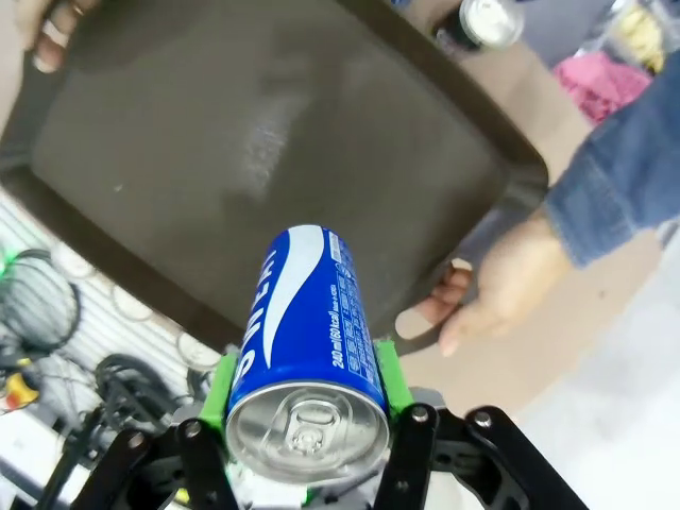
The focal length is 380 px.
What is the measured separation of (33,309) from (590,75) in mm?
1771

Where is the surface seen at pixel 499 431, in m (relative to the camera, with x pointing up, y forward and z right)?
(-0.044, 0.089, 0.042)

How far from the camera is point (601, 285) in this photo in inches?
20.26

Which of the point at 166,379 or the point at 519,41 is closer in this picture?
the point at 519,41

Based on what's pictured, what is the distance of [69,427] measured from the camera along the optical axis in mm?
757

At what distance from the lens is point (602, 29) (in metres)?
1.024

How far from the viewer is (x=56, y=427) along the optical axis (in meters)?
0.738

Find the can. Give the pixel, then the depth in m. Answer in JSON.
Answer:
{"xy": [306, 319], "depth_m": 0.124}

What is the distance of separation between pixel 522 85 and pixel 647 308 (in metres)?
1.712

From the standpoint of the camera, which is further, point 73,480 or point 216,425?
point 73,480

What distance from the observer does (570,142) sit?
43.0 cm

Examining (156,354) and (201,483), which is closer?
(201,483)

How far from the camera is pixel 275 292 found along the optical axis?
0.142 m

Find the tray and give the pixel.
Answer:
[244, 138]

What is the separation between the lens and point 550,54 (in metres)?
1.096

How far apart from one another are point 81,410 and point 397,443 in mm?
971

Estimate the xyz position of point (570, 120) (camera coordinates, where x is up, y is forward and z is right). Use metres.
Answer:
(0.186, 0.418, 0.298)

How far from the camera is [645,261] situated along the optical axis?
0.506 meters

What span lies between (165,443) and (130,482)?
0.017 m
